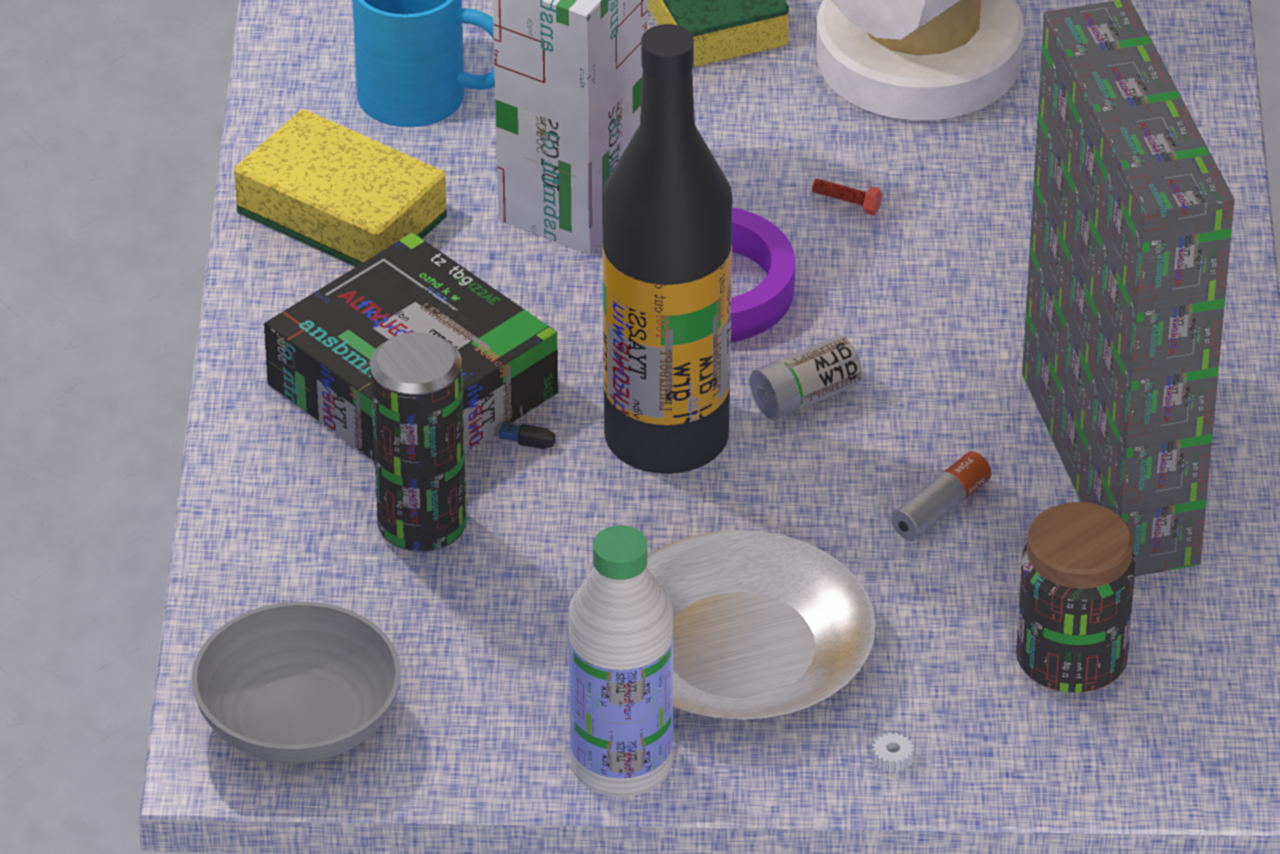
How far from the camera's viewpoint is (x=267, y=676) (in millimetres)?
3143

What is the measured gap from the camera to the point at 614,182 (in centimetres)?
316.6

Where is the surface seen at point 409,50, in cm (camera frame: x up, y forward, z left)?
(24.0, 348.0, 14.7)

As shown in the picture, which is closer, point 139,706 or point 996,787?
point 996,787

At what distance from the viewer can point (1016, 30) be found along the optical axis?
11.612ft

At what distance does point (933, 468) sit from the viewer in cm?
328.1

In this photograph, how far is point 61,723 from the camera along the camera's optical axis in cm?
401.3

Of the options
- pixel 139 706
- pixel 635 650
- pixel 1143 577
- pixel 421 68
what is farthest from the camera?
pixel 139 706

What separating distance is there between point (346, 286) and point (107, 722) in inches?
30.70

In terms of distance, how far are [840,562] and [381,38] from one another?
1.702 ft

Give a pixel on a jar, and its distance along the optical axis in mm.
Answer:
(1076, 597), 3083 mm

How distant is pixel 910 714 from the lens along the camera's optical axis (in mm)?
3128

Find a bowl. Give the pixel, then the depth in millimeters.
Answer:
[296, 681], 3142 millimeters

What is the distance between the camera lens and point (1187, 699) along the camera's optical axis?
313.6 centimetres

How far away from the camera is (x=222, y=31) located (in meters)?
4.621

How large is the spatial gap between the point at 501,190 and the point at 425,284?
0.426 feet

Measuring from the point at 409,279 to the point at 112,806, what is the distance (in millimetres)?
757

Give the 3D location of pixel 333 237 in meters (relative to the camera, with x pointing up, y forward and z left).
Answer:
(0.119, 3.414, 0.192)

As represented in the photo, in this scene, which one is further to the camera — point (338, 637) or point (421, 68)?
point (421, 68)
